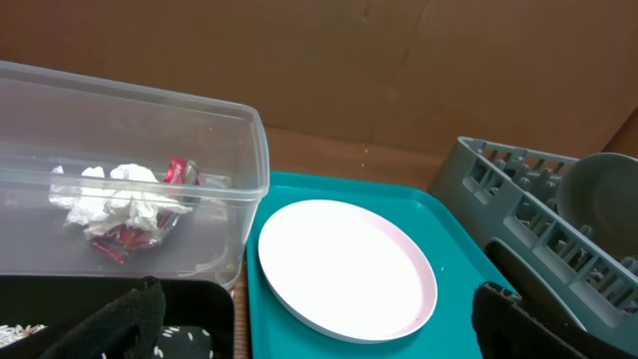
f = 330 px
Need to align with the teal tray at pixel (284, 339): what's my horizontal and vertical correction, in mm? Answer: left 27 / down 156
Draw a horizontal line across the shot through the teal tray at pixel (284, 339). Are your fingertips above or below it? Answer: above
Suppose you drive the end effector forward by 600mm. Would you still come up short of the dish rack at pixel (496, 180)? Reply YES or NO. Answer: NO
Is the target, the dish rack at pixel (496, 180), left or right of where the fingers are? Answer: right
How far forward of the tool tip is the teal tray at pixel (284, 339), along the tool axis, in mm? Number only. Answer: 105
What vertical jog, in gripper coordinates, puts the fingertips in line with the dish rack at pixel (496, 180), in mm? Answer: down 126
